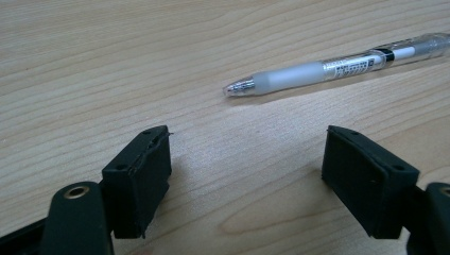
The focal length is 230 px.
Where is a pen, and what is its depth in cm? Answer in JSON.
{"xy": [420, 48], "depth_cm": 13.3}
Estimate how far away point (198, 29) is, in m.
0.16
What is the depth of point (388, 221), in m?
0.07
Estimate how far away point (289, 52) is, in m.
0.14
